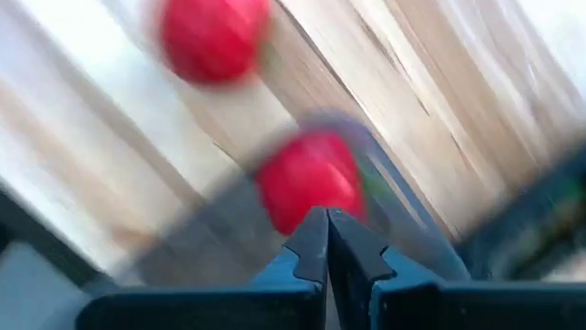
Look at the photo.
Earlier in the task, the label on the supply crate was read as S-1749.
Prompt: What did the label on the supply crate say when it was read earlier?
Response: The label on the supply crate read S-1749.

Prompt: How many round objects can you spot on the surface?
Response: There are two round objects in view.

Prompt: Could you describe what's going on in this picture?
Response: A dark gripper reaches in from the bottom of a blurry view, over a surface with light and brown wood-like stripes. Rounded, tomato-like items lie ahead of it, one of them on or beside a greyish patch. Dark shapes show at the left and right edges.

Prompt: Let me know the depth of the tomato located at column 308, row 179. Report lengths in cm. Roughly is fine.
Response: 17

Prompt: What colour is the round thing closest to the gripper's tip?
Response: It is red.

